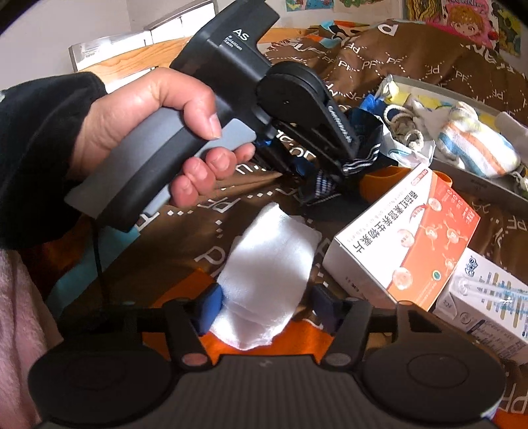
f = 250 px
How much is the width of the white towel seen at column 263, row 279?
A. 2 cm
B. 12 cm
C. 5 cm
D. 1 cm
C
